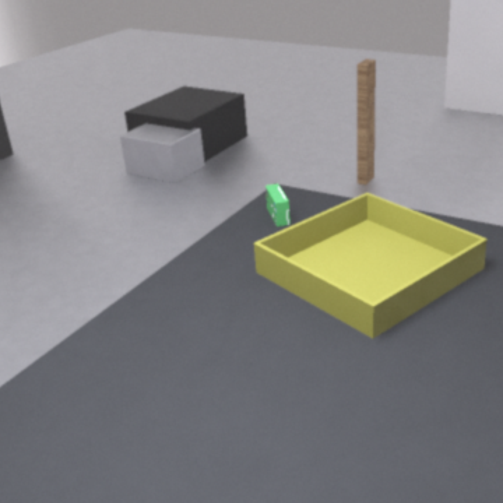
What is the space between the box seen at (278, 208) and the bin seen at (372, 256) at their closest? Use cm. roughly 8.4 cm
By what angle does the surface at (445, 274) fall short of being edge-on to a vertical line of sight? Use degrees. roughly 1°
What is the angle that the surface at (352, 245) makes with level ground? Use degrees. roughly 0°
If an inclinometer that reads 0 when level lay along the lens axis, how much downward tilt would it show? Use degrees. roughly 29°
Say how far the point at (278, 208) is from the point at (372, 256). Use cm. roughly 19.6 cm
